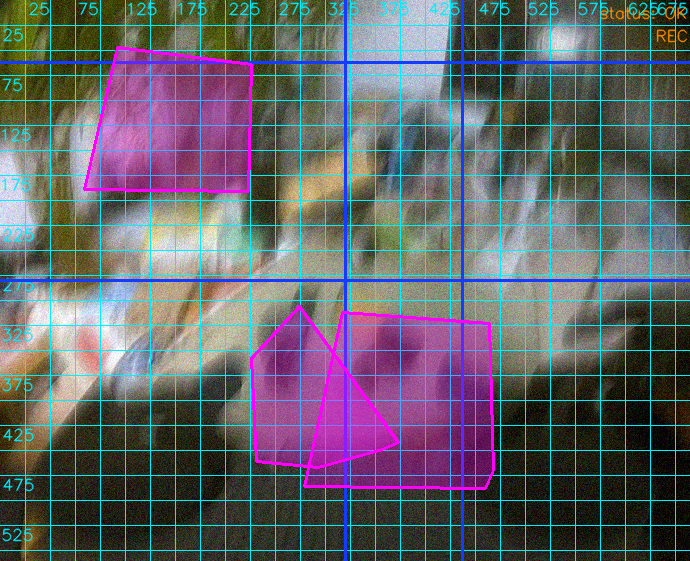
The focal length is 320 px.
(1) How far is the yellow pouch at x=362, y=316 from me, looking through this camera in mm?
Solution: About 401 mm.
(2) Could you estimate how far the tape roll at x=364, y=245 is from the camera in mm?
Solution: About 533 mm.
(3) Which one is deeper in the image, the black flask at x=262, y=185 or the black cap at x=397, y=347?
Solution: The black flask.
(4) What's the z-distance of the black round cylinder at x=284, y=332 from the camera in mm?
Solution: About 363 mm.
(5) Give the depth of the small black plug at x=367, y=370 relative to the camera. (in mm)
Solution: About 357 mm.
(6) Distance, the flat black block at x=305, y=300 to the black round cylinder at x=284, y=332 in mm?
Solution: About 94 mm.
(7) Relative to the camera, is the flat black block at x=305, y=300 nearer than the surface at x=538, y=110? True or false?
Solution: True.
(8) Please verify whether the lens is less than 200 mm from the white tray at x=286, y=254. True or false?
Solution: False.
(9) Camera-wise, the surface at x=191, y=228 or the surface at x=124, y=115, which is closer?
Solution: The surface at x=124, y=115.
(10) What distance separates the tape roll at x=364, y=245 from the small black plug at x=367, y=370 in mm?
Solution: About 241 mm.
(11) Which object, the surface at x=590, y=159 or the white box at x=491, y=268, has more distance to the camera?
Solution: The surface at x=590, y=159.
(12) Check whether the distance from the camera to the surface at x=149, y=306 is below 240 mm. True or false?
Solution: False.
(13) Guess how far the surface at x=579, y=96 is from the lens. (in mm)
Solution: About 1434 mm.
